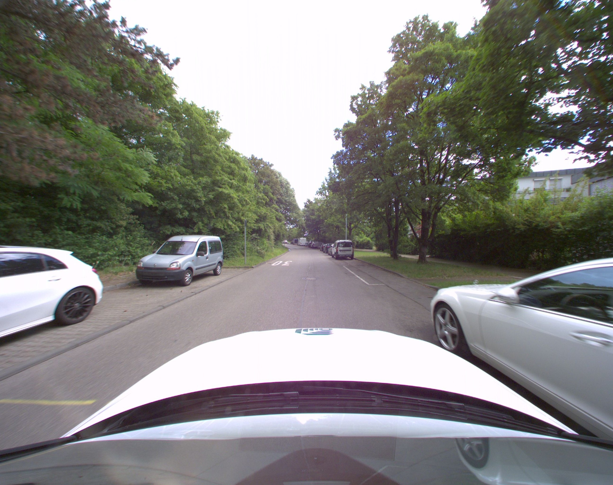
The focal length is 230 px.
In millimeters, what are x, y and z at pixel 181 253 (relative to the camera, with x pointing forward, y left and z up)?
(9442, 5340, -507)

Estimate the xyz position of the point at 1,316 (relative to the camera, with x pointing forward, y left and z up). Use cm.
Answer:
(316, 426, -103)

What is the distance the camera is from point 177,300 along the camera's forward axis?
239 inches

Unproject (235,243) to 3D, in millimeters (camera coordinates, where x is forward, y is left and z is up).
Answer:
(16867, 5532, -168)

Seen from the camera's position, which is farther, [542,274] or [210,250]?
[210,250]

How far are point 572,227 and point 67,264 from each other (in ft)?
52.3

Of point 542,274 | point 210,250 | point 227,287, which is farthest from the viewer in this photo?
point 210,250

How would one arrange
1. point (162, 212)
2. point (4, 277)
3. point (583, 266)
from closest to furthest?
point (583, 266) < point (4, 277) < point (162, 212)

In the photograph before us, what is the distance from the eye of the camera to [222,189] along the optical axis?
571 inches

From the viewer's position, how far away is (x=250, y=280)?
31.2 ft

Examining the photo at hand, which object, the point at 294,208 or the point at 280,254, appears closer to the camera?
the point at 280,254

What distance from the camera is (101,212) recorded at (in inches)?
378

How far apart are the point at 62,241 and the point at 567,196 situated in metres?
20.5

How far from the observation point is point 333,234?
1761 inches

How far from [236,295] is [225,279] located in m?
3.04

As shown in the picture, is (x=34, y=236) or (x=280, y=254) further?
(x=280, y=254)

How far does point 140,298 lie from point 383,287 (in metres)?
7.23

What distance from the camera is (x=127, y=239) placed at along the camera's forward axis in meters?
11.0

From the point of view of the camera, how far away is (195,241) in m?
9.03

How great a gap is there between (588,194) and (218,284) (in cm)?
2040

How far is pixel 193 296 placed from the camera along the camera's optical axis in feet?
22.1

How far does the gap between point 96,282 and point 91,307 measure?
1.64ft

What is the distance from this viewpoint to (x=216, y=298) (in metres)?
6.37
